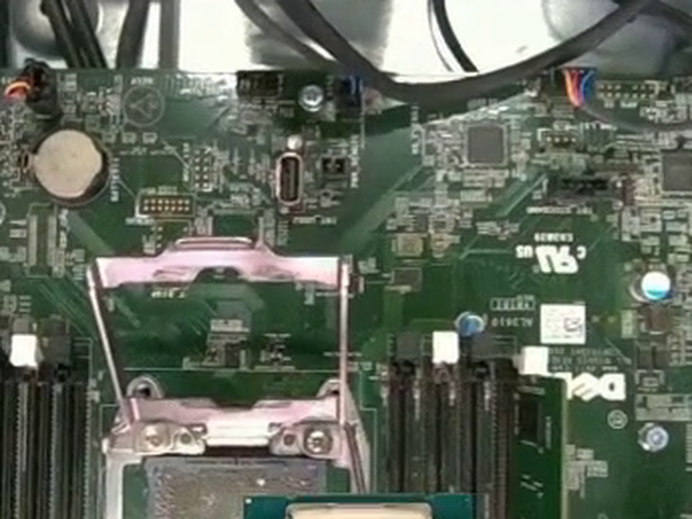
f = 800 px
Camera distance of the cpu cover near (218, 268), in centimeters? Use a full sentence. The camera sees the cpu cover near (218, 268) at a depth of 22.9 centimeters.
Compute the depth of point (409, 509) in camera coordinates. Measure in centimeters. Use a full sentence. In camera coordinates, point (409, 509) has a depth of 16.0 centimeters.
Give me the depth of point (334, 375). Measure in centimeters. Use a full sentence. The camera is separated from point (334, 375) by 23.2 centimeters.
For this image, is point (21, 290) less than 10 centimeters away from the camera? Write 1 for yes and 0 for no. 0
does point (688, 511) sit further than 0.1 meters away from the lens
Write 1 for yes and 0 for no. 1
